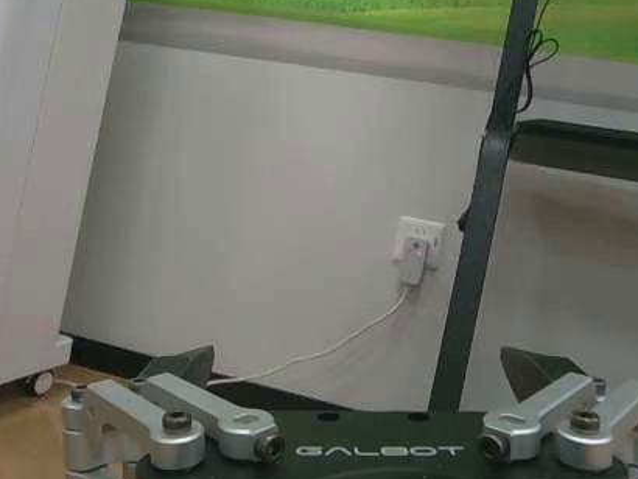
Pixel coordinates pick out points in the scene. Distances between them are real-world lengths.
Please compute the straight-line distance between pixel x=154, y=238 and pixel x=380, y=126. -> 0.502 meters
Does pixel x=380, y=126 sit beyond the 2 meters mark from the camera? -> no
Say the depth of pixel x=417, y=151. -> 1.112 meters
